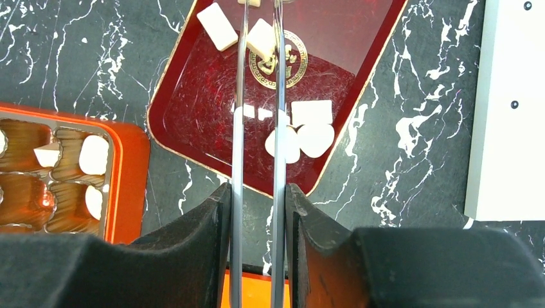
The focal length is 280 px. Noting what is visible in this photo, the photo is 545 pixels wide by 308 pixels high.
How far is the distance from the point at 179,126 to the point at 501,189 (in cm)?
31.3

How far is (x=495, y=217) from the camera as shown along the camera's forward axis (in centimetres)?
26.5

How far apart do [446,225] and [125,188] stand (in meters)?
0.310

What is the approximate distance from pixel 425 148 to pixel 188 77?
0.789 feet

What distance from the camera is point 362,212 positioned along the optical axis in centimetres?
28.2

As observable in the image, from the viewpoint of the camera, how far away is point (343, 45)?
261 millimetres

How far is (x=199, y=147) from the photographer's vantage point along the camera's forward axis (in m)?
0.270

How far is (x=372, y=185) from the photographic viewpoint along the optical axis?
10.97 inches

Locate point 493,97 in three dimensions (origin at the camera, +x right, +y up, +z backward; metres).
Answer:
(0.203, 0.054, -0.253)

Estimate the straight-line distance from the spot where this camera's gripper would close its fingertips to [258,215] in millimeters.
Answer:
138

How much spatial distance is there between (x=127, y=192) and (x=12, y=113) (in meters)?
0.100

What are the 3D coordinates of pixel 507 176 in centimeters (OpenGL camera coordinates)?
(22.2, -1.9, -26.1)

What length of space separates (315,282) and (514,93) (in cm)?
29.5

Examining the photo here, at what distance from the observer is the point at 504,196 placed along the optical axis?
0.863 ft

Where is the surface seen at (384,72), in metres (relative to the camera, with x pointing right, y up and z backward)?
(0.108, 0.081, -0.267)

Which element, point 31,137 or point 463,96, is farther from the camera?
point 463,96

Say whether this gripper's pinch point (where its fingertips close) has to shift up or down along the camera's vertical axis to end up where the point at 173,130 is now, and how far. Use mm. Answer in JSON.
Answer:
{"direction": "up", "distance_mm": 43}

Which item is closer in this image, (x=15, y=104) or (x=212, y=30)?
(x=212, y=30)

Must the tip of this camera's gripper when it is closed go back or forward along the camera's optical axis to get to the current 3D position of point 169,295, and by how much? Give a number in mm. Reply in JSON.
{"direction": "back", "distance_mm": 87}

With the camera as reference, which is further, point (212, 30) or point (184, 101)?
point (184, 101)

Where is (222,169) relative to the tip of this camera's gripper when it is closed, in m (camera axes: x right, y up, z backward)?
(-0.040, 0.006, -0.111)

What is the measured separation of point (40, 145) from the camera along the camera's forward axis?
0.242 m

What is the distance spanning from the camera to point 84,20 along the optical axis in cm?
25.8

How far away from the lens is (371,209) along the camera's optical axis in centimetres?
28.1
